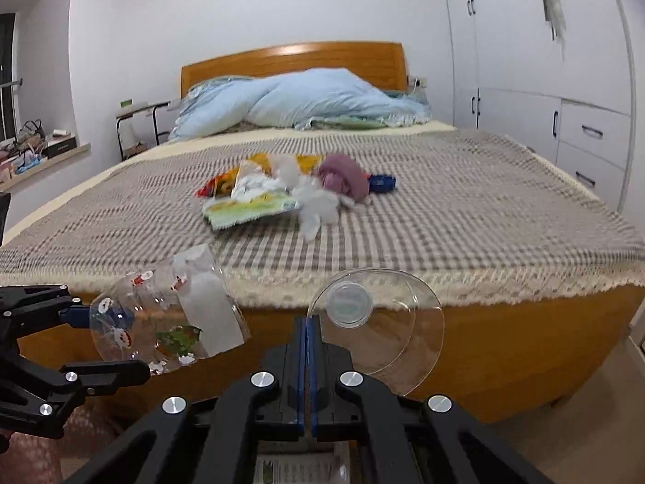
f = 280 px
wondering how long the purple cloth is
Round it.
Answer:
Estimated 7 centimeters.
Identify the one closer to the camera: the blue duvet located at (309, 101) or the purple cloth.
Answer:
It's the purple cloth.
